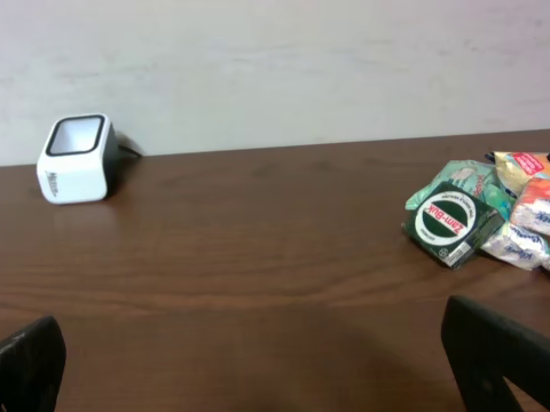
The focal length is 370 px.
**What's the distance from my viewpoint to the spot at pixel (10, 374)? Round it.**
about 0.07 meters

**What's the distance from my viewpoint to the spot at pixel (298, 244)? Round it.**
about 0.40 meters

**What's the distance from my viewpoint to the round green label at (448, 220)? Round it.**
about 0.36 meters

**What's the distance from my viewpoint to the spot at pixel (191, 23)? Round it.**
about 0.51 meters

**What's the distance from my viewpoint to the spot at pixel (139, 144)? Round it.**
about 0.60 meters

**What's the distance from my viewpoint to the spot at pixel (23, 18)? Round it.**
about 0.49 meters

